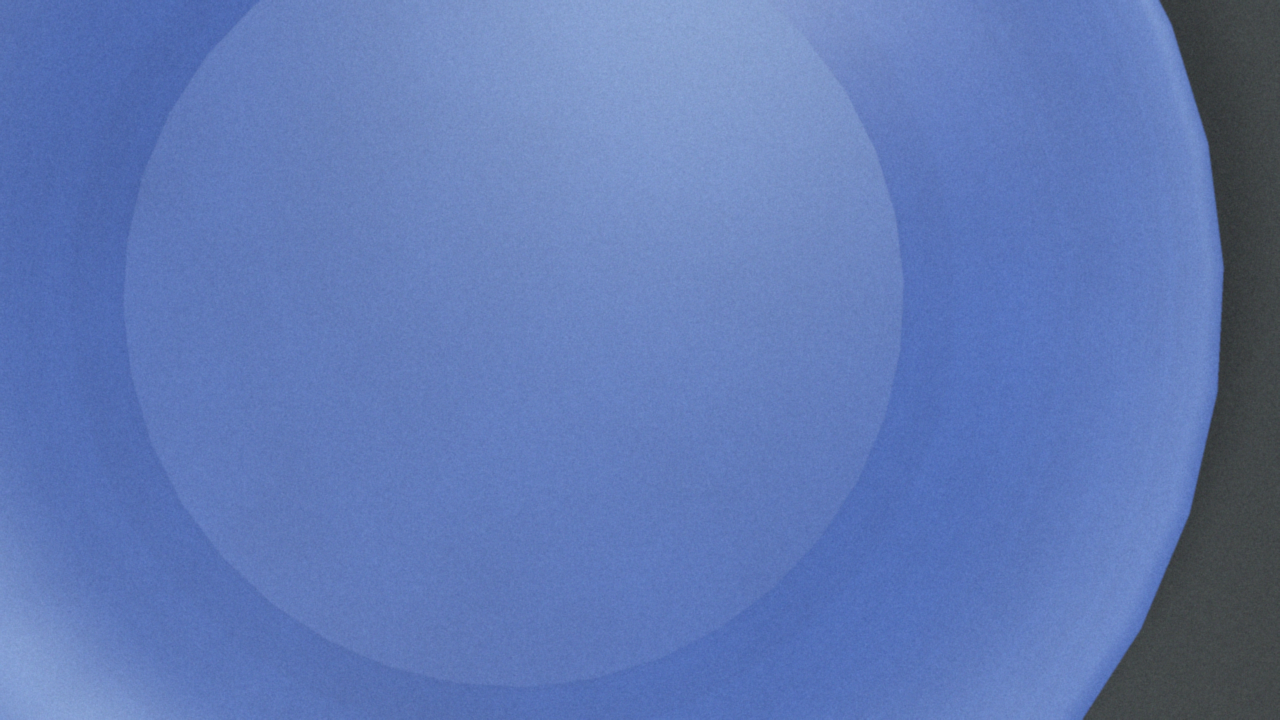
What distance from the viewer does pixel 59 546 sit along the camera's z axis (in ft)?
1.137

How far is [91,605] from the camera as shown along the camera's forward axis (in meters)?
0.346

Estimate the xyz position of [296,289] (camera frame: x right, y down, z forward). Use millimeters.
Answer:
(-51, -11, 354)

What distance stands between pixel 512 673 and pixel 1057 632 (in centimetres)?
8.0

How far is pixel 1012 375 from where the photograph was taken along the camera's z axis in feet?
1.140

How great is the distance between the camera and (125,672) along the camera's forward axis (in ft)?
1.132

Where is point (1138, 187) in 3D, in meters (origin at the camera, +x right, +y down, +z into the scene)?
(0.072, -0.025, 0.341)

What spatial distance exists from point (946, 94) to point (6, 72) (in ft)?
0.452

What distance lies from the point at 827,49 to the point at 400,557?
9.9cm

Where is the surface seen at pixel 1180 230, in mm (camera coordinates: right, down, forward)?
(77, -19, 339)

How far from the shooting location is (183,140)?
354 mm

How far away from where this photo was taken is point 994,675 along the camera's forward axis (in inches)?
13.43

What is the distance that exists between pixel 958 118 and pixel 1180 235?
3.7cm

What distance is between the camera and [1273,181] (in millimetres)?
358

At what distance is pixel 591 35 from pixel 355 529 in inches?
3.22

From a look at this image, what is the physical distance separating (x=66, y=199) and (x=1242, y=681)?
7.48 inches

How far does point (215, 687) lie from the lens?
347mm

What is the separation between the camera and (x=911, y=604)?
1.138 ft
